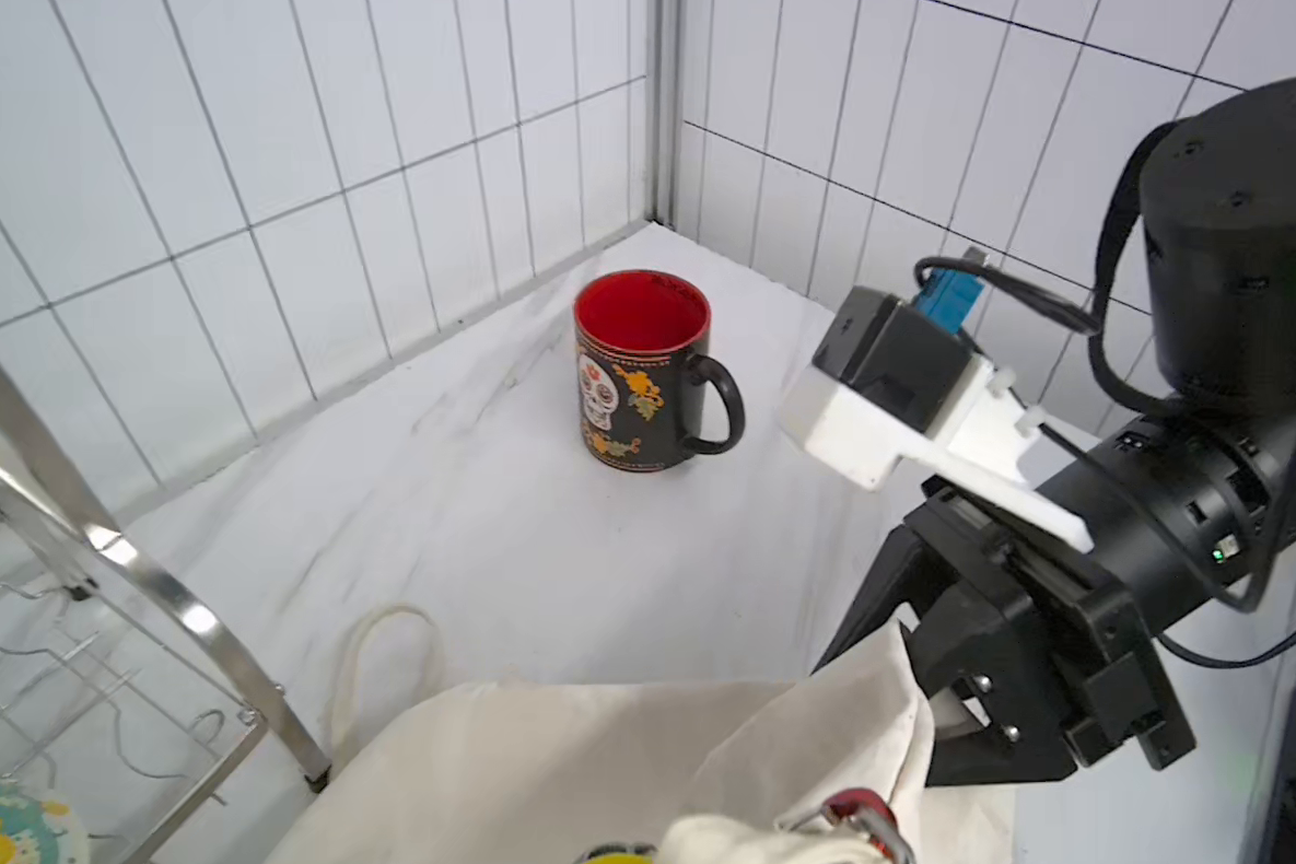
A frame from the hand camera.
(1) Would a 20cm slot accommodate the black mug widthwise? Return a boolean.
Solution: True
